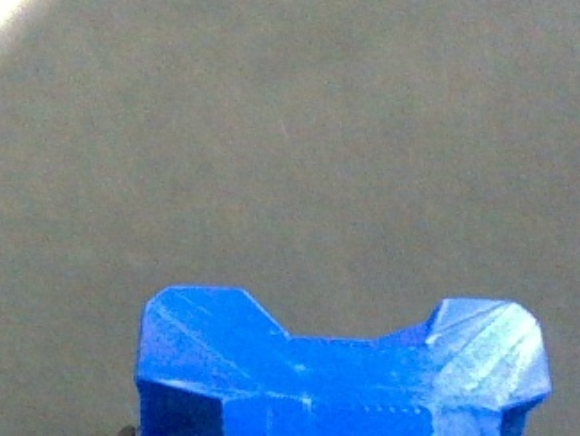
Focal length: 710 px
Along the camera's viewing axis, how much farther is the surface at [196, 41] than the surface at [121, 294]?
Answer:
It's 0.159 m deeper.
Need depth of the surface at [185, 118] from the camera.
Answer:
0.437 m, roughly.
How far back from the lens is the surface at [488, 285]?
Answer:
It's roughly 0.335 m from the lens.
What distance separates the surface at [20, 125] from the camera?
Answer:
Somewhere near 0.437 m.
